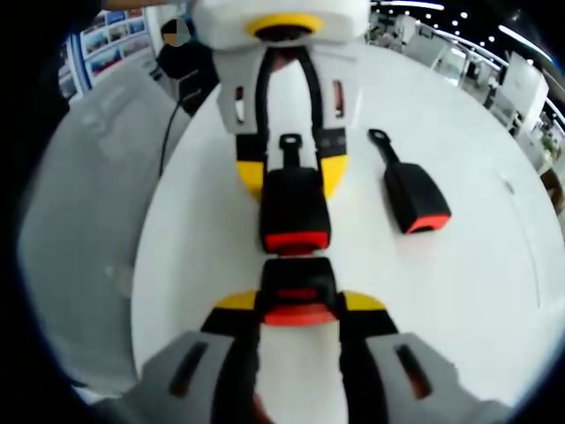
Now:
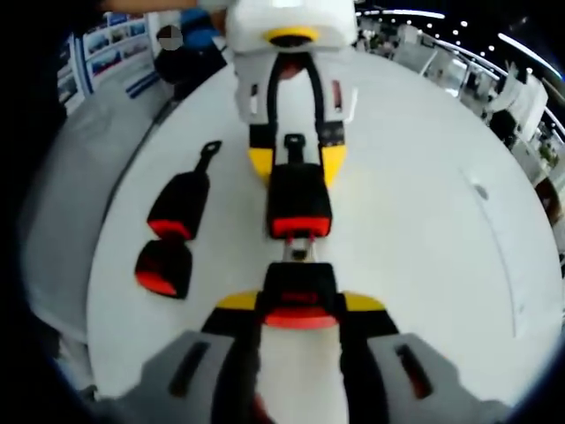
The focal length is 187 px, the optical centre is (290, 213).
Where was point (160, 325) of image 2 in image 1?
[299, 362]
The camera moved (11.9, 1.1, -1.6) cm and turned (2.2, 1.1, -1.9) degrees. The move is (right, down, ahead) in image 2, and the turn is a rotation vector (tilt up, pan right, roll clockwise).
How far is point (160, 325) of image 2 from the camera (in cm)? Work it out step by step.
Same point in image 1: (299, 362)
Lens distortion: too large to triangulate
Depth by eye ≈ 11.5 cm
